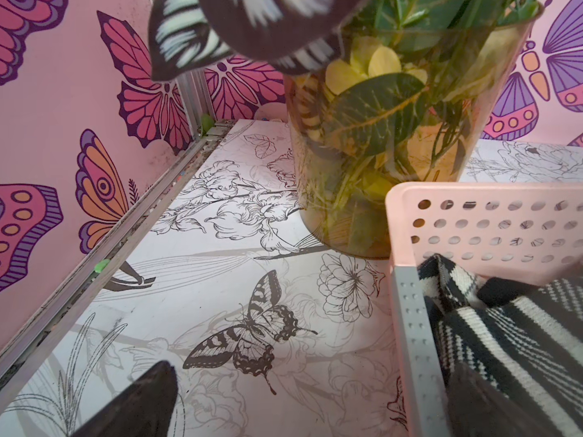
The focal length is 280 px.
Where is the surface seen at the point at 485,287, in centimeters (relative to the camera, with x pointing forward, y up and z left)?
(17.5, -4.4, -13.1)

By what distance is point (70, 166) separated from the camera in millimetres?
300

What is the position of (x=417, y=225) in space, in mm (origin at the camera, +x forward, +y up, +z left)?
(188, -5, -89)

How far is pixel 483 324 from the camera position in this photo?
0.138 m

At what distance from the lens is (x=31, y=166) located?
26.7 centimetres

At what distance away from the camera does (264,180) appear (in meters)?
0.328

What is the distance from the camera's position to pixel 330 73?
146mm

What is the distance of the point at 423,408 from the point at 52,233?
13.57 inches

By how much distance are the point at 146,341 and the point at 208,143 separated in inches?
10.96

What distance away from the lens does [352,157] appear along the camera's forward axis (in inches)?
6.93

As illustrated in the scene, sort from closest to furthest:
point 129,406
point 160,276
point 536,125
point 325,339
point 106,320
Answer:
point 129,406
point 325,339
point 106,320
point 160,276
point 536,125

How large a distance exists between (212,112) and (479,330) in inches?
18.21

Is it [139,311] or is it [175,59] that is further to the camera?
[139,311]

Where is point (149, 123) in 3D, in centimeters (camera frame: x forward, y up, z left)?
(39.6, 12.2, 19.2)

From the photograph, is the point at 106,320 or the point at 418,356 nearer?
the point at 418,356

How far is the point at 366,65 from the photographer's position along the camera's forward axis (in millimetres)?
135

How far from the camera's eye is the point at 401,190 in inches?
6.56

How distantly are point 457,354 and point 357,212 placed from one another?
108 mm

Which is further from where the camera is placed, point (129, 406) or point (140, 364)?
point (140, 364)

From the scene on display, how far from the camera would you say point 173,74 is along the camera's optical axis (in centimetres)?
10.7

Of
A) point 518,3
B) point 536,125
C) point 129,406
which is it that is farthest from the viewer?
point 536,125

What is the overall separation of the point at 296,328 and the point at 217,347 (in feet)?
0.183

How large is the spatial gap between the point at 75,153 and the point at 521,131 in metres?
0.560
